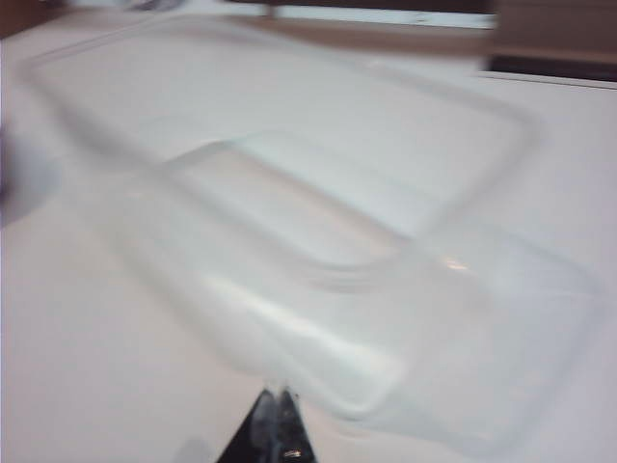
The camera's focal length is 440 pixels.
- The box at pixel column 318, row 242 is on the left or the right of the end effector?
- right
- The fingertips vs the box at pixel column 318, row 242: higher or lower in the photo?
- lower
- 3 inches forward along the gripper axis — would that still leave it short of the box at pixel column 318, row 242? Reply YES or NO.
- YES
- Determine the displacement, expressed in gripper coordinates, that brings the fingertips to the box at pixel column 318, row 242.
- right: 0.5 inches, down: 1.6 inches, forward: 7.0 inches
